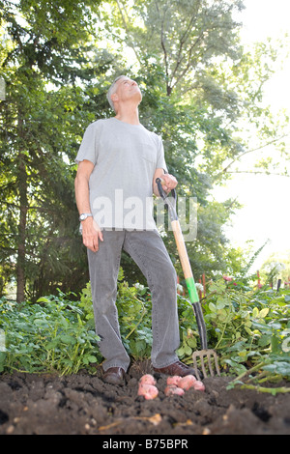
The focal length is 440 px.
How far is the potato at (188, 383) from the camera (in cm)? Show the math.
Opposite edges: (193, 375), (182, 388)
True size ≈ 8.3 cm
Size in pixels = √((193 - 182)² + (388 - 375)²) = 17 px
Distance = focal length · true size / size in pixels = 440 · 8.3 / 17 = 214.8 cm
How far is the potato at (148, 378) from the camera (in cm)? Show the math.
Opposite edges: (139, 380), (156, 382)
True size ≈ 8.2 cm
Size in pixels = √((156 - 139)² + (382 - 380)²) = 17 px
Distance = focal length · true size / size in pixels = 440 · 8.2 / 17 = 212.2 cm
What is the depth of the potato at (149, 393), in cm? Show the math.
Opposite edges: (137, 392), (158, 392)
True size ≈ 9.4 cm
Size in pixels = 158 - 137 = 21 px
Distance = focal length · true size / size in pixels = 440 · 9.4 / 21 = 197.0 cm
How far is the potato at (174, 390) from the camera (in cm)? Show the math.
Opposite edges: (164, 391), (184, 391)
True size ≈ 9.1 cm
Size in pixels = 184 - 164 = 20 px
Distance = focal length · true size / size in pixels = 440 · 9.1 / 20 = 200.2 cm
